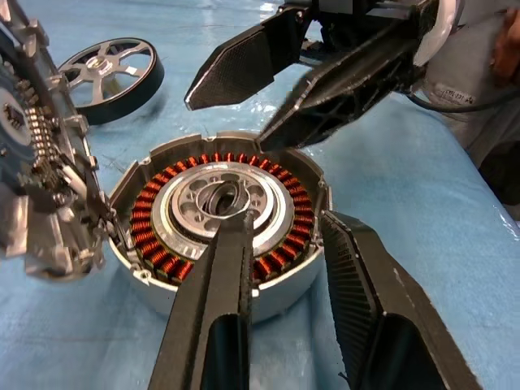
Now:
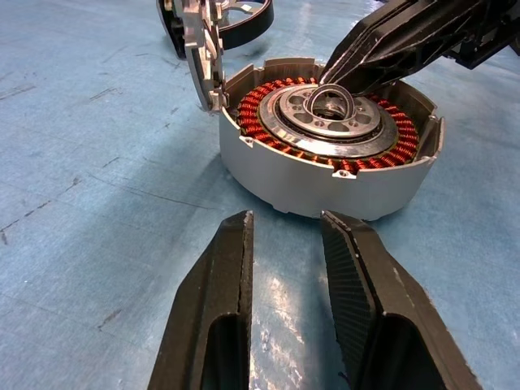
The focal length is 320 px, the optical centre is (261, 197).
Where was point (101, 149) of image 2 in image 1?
out of view
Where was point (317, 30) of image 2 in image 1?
hidden
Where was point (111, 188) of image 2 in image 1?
[6, 345]
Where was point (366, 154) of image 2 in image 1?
[267, 248]
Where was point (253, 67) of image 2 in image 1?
[138, 163]
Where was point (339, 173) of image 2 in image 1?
hidden
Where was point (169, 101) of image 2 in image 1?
hidden
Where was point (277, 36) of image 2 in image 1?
[174, 84]
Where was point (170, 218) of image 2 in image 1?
[79, 365]
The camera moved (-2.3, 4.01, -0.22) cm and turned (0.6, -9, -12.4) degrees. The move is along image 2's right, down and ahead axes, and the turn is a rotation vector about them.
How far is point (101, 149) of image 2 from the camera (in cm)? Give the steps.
In image 1: out of view, so can't triangulate
Depth by eye ≈ 15.0 cm
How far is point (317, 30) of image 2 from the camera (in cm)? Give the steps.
In image 1: hidden, so can't triangulate
Depth by eye ≈ 30.4 cm
